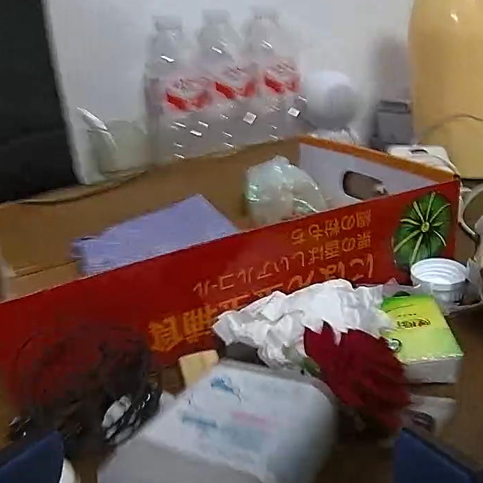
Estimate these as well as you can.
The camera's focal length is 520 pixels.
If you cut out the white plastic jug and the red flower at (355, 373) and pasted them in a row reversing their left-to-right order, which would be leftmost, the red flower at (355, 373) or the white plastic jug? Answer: the red flower
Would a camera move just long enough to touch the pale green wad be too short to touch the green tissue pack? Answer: no
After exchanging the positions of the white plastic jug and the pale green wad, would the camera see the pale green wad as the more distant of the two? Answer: no
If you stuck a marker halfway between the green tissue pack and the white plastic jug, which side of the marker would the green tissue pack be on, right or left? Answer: right
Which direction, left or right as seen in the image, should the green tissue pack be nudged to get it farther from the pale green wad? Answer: right
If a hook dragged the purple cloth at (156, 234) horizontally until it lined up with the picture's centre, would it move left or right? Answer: right
